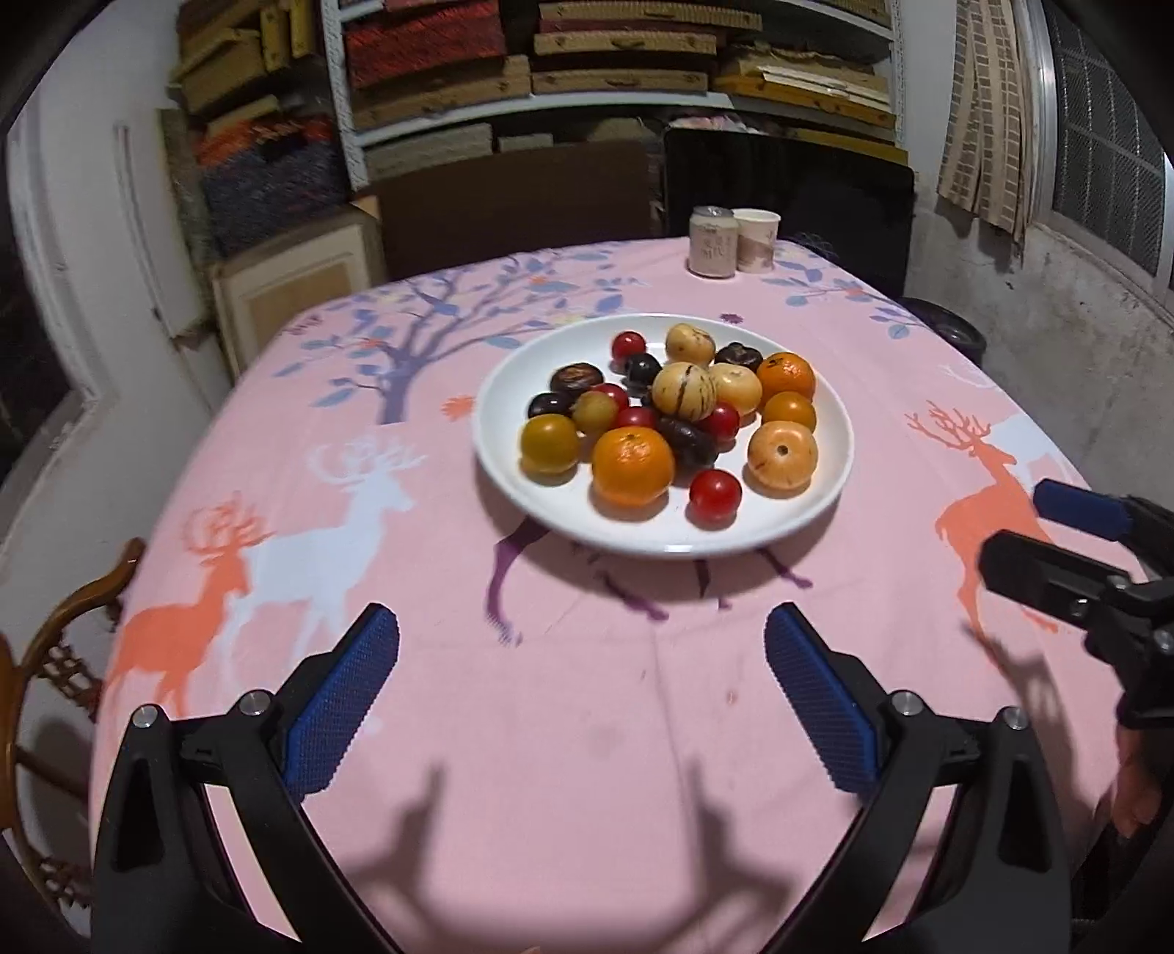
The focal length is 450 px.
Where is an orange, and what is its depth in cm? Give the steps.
Position in the image: (633, 465)
Edges: (592, 467), (674, 467)
Span in the image = 674 − 592 = 82 px
True span ≈ 4.5 cm
Depth = focal length × true span ÷ span in the image = 450 × 4.5 ÷ 82 = 24.7 cm
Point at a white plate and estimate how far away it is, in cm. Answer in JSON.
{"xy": [532, 359], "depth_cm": 35.0}
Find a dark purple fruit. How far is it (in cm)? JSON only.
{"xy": [548, 402], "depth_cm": 29.3}
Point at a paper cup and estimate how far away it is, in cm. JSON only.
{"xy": [756, 223], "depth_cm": 49.3}
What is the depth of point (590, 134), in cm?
110.8
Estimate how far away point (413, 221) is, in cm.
112.9
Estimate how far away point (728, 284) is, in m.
0.525
